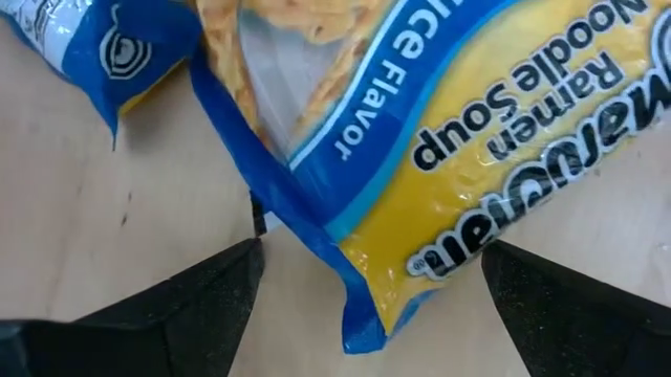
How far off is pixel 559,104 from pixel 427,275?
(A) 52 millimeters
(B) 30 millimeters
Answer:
(A)
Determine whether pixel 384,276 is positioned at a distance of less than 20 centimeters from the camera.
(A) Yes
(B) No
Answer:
(A)
